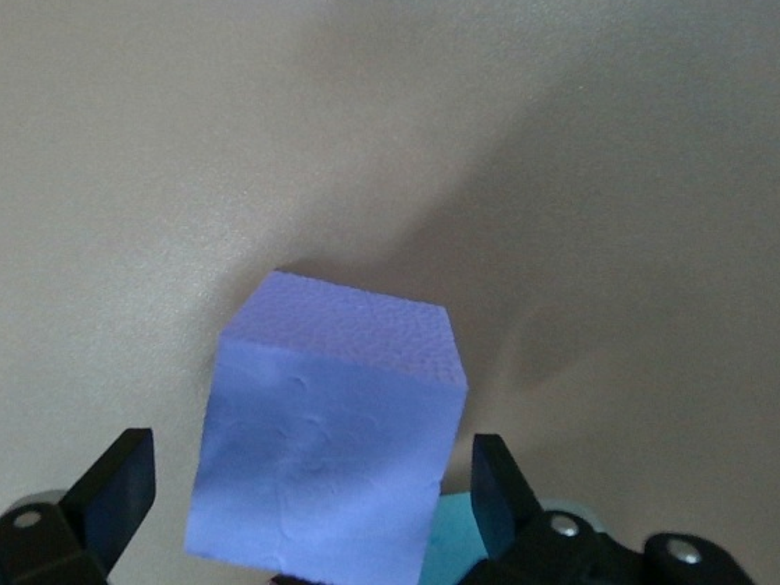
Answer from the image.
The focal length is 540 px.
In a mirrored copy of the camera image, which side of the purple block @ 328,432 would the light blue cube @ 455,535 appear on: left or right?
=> left
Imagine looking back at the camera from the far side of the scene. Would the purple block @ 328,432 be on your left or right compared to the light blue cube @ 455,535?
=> right
